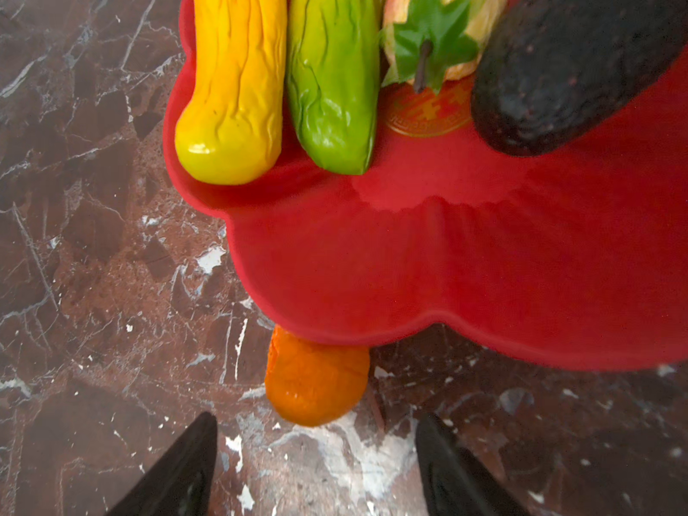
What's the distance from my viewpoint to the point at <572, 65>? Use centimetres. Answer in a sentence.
The camera is 9.0 centimeters from the point at <572, 65>.

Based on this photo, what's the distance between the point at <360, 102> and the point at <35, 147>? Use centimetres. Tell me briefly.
Somewhere around 34.6 centimeters.

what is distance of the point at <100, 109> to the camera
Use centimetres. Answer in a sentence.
It's about 23.8 centimeters away.

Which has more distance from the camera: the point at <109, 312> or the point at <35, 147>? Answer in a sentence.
My answer is the point at <35, 147>.

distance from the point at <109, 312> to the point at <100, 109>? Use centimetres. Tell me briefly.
Somewhere around 17.4 centimeters.

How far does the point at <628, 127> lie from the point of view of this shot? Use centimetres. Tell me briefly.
Roughly 11.8 centimeters.

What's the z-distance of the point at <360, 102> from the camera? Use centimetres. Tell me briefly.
Around 12.6 centimeters.

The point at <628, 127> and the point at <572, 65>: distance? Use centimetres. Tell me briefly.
~4.9 centimeters

